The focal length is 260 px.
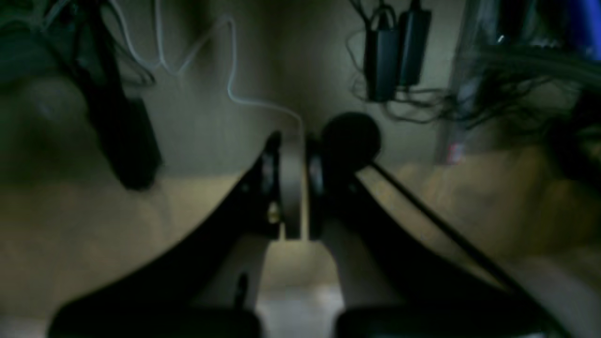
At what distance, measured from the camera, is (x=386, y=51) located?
0.391 meters
